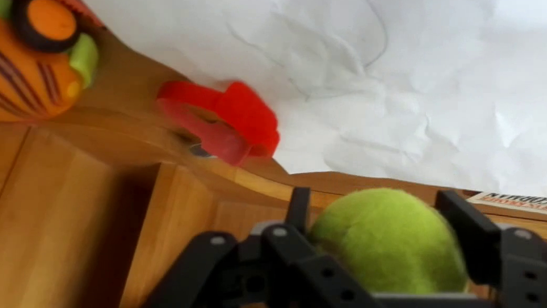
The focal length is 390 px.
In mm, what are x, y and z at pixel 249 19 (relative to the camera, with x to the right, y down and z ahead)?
(-11, -62, 181)

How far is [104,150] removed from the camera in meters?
0.385

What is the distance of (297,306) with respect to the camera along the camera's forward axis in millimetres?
99

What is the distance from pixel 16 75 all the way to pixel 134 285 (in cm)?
21.4

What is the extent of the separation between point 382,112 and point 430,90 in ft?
0.128

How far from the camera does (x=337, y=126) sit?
260mm

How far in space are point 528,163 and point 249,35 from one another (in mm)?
176

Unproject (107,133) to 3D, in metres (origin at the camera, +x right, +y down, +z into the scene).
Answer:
(-0.139, -0.017, 0.336)

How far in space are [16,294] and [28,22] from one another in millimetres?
272

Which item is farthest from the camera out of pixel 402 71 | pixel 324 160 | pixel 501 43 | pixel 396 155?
pixel 324 160

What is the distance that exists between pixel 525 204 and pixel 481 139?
0.391ft

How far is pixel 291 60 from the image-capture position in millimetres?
204

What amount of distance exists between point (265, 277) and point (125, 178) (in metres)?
0.383

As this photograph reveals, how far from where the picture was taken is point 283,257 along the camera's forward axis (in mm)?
106

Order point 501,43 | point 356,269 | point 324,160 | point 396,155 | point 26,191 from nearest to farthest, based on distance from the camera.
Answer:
point 356,269
point 501,43
point 396,155
point 324,160
point 26,191

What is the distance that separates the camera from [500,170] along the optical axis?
0.761 ft

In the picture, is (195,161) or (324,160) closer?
(324,160)

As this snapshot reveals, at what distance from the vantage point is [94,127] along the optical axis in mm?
331

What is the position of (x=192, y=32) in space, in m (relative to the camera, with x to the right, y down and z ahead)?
(-0.041, -0.062, 0.202)

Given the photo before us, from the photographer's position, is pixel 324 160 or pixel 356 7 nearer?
pixel 356 7

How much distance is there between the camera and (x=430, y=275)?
0.125 m

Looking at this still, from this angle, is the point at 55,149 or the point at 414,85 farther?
the point at 55,149

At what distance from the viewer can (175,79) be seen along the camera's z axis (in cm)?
25.6
